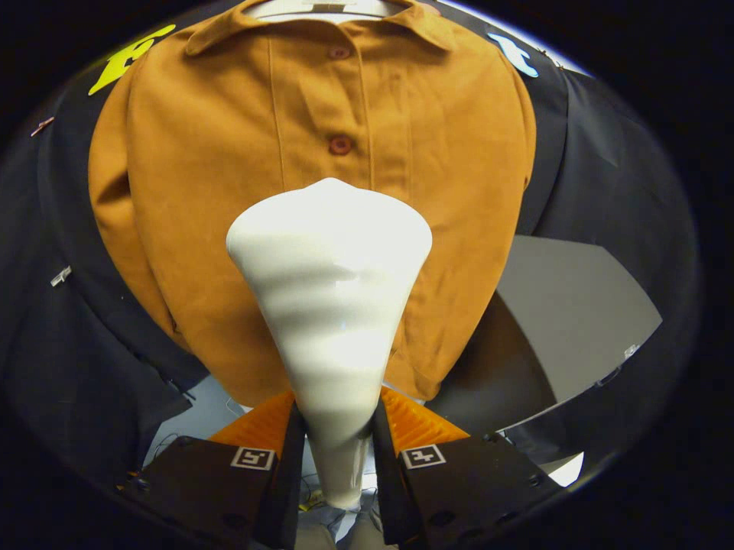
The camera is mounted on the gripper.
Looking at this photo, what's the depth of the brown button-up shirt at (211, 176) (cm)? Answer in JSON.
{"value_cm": 13.2}
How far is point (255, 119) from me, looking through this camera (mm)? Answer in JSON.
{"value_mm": 118}
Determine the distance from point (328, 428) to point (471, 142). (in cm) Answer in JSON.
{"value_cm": 23.2}
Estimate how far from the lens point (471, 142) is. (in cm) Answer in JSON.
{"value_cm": 15.5}
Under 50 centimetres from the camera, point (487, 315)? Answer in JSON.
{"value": true}
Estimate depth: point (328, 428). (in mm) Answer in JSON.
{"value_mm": 98}
